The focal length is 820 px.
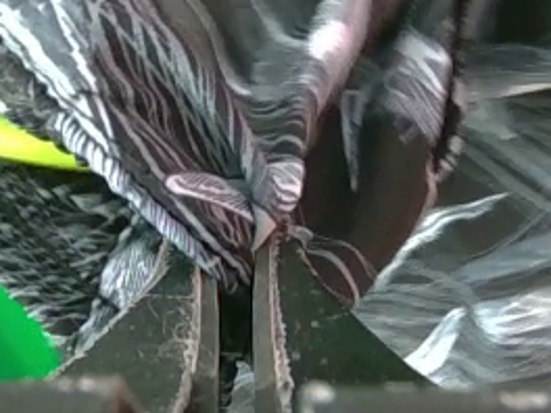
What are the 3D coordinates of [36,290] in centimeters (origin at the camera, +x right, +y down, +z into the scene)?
(-3.8, 1.3, 13.1)

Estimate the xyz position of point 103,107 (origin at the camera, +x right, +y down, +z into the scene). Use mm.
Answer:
(-24, -14, 112)

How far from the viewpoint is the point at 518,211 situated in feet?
0.826

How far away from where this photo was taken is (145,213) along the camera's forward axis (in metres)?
0.112

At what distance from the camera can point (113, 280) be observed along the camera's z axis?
12.8 cm

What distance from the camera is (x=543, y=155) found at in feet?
0.800

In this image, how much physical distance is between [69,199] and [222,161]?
0.082 ft

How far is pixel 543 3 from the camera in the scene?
0.742 feet

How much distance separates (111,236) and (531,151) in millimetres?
157

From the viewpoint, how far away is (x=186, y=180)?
11.6 centimetres

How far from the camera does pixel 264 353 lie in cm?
8.7

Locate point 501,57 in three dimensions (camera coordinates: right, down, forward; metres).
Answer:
(0.065, -0.043, 0.233)

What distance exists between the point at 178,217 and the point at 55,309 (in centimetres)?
3.2

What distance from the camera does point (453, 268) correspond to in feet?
0.869

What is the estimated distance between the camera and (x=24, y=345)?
0.380 m
